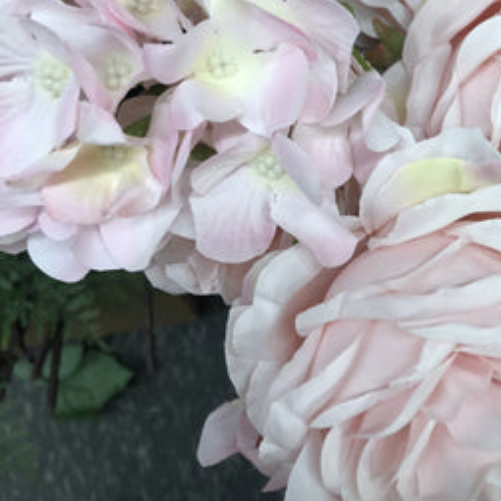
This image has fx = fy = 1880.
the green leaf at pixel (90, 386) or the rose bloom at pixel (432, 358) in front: The rose bloom.
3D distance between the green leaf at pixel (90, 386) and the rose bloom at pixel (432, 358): 34cm.
